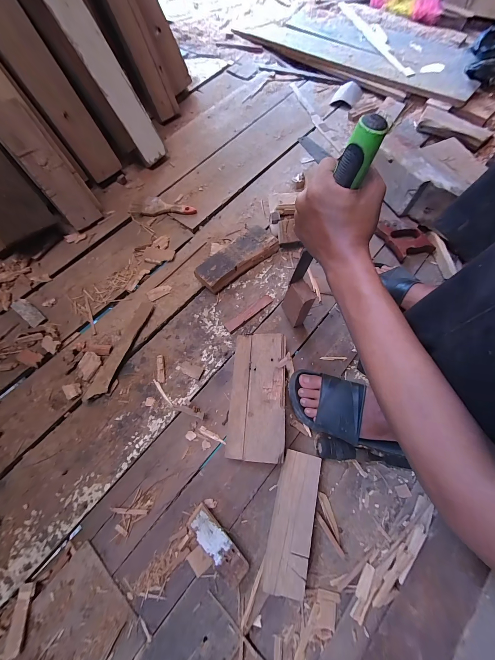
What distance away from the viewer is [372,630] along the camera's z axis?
1.224ft

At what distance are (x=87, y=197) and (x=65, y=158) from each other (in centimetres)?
11.9

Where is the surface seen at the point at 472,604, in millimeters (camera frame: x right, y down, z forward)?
(282, 344, 305)

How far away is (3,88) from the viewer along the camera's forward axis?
0.57 m

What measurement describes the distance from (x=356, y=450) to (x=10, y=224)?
0.95 metres

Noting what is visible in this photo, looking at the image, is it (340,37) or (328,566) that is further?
(340,37)

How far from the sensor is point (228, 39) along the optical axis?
1021 mm

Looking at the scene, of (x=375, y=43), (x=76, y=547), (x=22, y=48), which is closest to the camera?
(x=76, y=547)

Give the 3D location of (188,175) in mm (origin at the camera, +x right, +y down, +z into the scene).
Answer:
(-190, -497, 781)

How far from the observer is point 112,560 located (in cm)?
41.6

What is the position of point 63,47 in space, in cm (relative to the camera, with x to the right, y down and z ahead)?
(-44.5, -68.3, 58.8)

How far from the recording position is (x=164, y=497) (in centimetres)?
45.2

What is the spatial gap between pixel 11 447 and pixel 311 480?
23.37 inches

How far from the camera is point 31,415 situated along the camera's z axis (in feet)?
1.67

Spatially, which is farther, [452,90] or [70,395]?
[452,90]

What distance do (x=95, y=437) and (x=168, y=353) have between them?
217mm

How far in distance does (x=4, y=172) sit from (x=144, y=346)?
1.839ft

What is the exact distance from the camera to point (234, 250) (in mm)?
619

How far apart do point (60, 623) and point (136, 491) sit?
0.646 feet

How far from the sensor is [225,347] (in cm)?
56.4

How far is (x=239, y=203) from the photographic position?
73.1 centimetres

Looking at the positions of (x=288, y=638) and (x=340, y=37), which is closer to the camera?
(x=288, y=638)

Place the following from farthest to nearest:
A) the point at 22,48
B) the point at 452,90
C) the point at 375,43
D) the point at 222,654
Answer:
the point at 375,43, the point at 452,90, the point at 22,48, the point at 222,654
